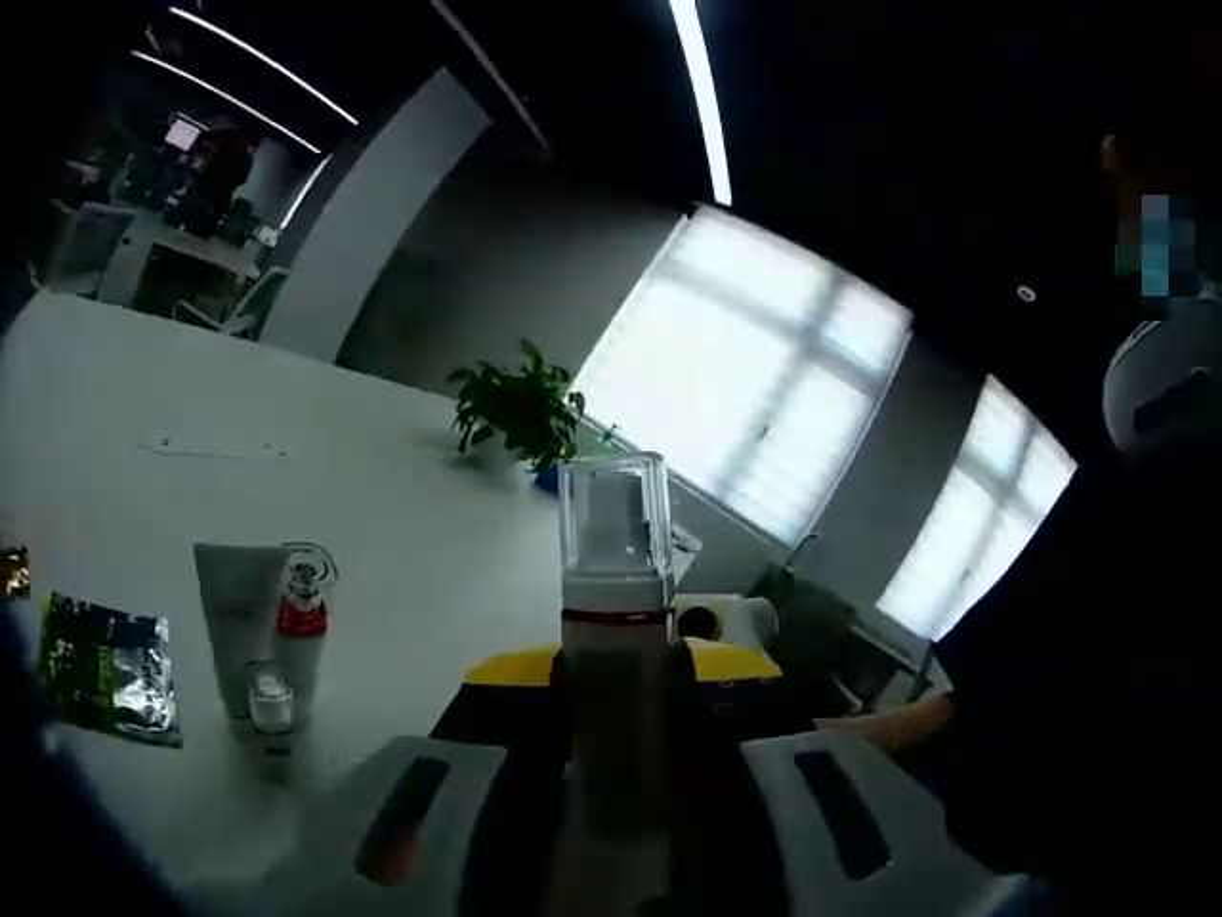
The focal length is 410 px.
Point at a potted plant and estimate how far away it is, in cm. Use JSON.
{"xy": [514, 409], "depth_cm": 100.4}
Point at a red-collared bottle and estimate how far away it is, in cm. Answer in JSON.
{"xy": [304, 608], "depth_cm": 18.2}
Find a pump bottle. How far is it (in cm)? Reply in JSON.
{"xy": [615, 631], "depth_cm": 9.3}
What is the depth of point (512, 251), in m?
2.867
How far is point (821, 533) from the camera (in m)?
2.160
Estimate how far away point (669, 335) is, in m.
2.566
